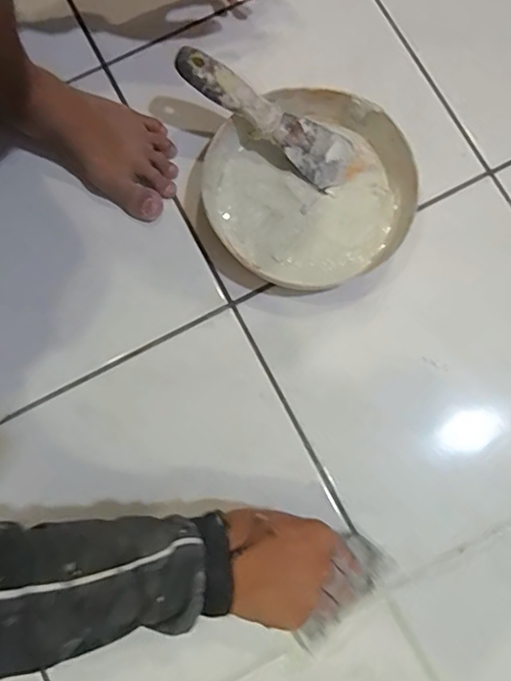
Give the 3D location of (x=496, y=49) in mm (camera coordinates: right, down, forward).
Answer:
(267, -323, 574)

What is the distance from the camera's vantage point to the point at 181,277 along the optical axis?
0.523 m

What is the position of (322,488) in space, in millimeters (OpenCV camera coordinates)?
(62, 138, 484)

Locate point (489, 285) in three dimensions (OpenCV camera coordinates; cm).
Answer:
(23.2, -5.4, 51.3)

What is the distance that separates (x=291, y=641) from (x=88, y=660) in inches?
6.98

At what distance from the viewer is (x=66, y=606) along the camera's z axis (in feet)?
1.034

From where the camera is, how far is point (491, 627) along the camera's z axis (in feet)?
1.510

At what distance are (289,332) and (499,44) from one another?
15.90 inches

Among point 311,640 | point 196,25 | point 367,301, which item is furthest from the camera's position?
point 196,25

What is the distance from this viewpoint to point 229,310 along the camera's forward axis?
515 millimetres

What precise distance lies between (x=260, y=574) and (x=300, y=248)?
299 mm

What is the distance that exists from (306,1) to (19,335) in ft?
1.551

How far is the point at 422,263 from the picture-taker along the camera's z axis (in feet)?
1.706

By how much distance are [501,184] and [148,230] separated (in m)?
0.365

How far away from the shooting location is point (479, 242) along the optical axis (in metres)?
0.525

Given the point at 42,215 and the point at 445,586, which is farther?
the point at 42,215

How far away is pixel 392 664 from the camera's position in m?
0.452

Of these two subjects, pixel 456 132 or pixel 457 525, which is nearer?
pixel 457 525

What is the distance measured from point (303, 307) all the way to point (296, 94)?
0.211m

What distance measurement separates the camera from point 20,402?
499 millimetres

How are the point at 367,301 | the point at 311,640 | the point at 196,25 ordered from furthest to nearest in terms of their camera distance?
the point at 196,25 → the point at 367,301 → the point at 311,640

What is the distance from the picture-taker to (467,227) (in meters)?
0.528

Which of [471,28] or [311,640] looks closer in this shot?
[311,640]
